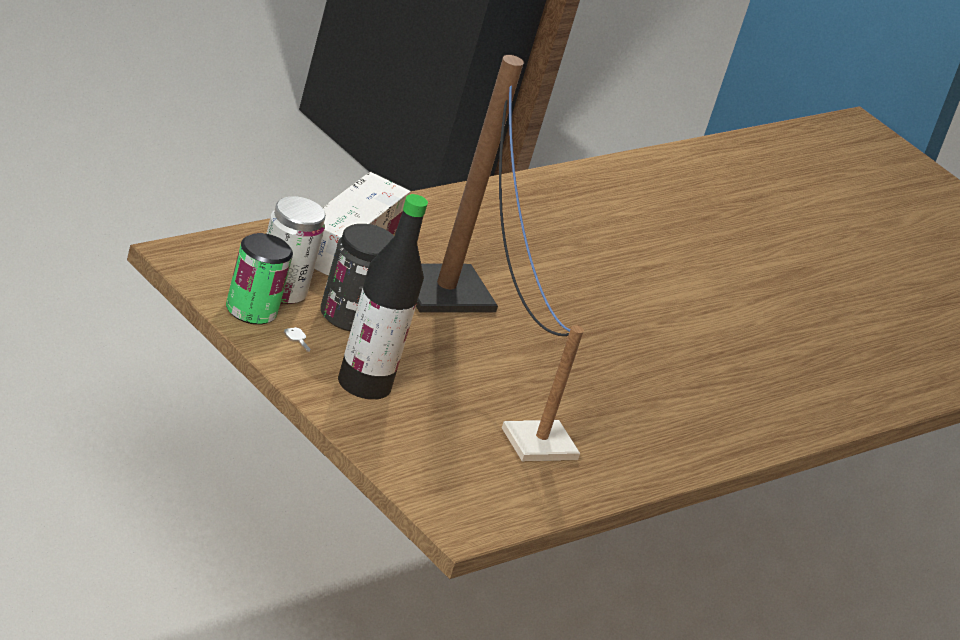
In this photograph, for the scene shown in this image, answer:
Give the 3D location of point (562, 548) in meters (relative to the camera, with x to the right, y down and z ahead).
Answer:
(0.138, 0.383, 4.790)

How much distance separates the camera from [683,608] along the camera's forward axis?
473.6 cm

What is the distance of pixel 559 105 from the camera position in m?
6.141

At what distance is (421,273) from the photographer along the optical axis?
3.843 meters

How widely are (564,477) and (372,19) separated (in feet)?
6.286

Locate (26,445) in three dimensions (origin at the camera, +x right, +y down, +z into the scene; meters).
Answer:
(-0.737, 0.204, 4.648)

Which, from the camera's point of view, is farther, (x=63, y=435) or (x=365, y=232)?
(x=63, y=435)

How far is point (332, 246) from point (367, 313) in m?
0.303

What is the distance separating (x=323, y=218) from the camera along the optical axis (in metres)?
4.014

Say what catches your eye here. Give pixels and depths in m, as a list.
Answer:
- bottle (385, 309): 3.839 m
- key (296, 336): 3.996 m

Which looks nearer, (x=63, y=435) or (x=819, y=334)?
(x=819, y=334)

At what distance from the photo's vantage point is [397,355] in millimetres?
3896

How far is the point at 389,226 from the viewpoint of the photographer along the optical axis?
14.008 ft

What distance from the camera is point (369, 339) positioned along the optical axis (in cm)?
386.8

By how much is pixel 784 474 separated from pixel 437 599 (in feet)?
2.475

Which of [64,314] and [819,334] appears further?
[64,314]

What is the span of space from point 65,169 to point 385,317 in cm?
170.9

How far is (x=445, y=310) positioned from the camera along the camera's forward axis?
4.151 m
